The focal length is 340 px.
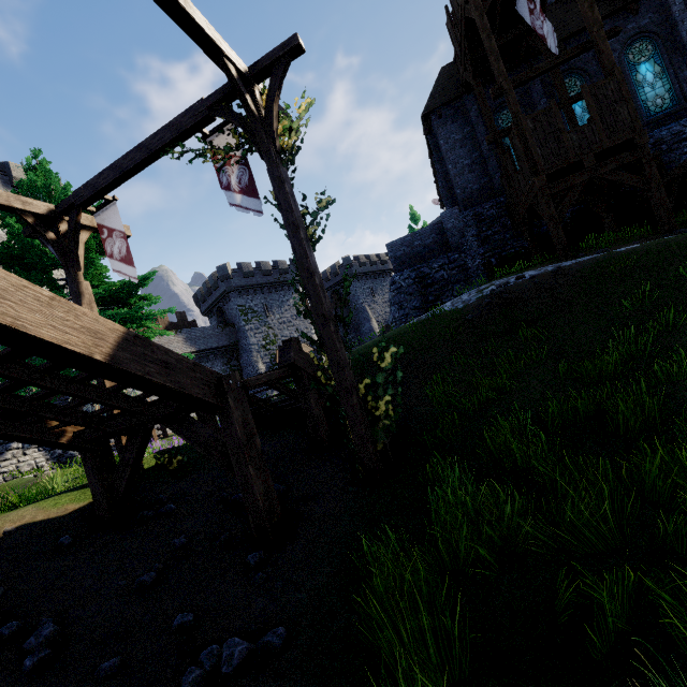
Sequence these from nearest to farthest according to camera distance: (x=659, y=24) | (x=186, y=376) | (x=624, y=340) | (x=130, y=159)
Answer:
(x=186, y=376) → (x=624, y=340) → (x=130, y=159) → (x=659, y=24)

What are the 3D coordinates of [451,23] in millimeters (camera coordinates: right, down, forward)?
(5025, -14925, 16000)

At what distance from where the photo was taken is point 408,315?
18391 mm

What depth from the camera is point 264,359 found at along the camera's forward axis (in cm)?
4138

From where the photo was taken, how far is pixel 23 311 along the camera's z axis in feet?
10.2

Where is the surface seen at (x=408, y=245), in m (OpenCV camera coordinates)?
(3.73, -5.64, 19.72)

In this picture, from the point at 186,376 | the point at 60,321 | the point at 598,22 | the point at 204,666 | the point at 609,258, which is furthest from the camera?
the point at 598,22

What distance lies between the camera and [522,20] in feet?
50.6

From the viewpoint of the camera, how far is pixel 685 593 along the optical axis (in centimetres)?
242

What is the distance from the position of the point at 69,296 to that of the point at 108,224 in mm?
4010

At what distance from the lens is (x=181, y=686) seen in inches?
115

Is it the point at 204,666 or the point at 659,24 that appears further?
the point at 659,24

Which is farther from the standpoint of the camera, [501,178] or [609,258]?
[501,178]

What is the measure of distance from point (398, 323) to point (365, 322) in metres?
34.7

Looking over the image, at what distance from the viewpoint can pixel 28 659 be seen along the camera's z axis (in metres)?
3.51

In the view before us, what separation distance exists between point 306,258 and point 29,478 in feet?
71.4

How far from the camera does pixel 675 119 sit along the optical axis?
632 inches

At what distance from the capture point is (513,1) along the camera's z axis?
46.9ft

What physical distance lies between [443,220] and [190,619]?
1927 centimetres

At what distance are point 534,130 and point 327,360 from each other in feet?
38.9

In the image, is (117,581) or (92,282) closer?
(117,581)

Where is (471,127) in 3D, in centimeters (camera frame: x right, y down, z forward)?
(708, -1194, 1897)

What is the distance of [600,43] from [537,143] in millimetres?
3339
